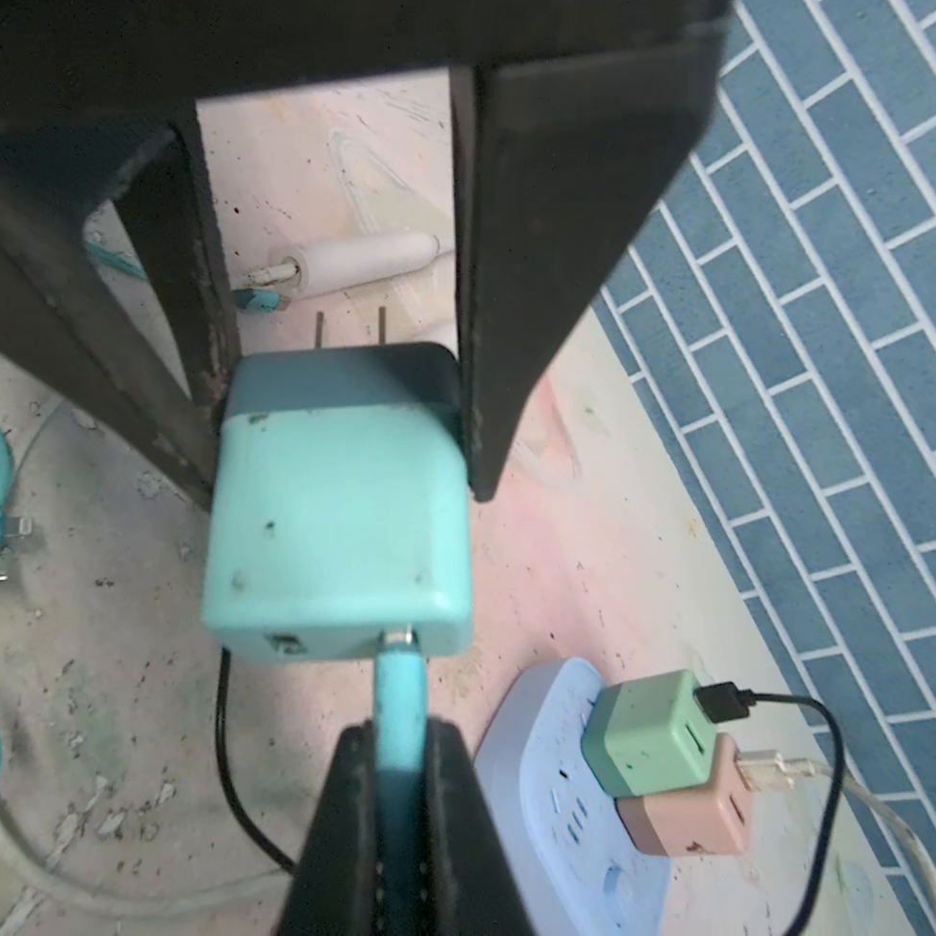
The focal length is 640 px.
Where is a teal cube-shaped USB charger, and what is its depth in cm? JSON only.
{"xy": [341, 536], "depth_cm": 9.5}
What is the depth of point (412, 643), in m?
0.09
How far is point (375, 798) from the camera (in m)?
0.08
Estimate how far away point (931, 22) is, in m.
0.48
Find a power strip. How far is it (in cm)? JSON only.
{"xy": [589, 885], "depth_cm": 25.3}
